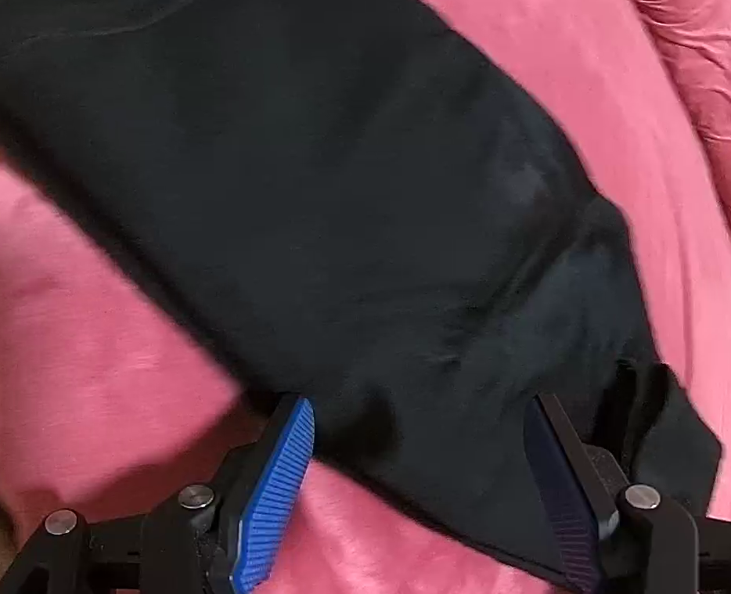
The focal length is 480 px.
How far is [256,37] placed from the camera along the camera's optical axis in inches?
6.06

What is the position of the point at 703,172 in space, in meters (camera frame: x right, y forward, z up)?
(0.870, 0.988, 0.316)

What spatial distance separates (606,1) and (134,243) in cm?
83.8

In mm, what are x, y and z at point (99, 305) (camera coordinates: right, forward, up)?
(-75, 120, -3)

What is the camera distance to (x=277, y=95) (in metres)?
0.156

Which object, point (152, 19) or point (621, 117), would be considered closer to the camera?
point (152, 19)

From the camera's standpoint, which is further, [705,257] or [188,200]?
[705,257]

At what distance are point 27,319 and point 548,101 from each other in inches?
14.09

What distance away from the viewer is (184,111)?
133 millimetres

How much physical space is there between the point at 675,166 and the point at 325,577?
77.9 centimetres

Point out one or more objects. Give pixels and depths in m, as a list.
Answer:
- pants [304,164]: 0.159 m

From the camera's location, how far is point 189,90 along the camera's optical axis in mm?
134

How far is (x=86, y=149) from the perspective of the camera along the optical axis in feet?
0.371

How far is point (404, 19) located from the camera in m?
0.196

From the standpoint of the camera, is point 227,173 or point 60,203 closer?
point 60,203

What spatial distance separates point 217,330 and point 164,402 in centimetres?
2.7

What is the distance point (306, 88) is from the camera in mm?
164

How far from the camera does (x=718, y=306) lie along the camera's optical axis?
2.319 feet
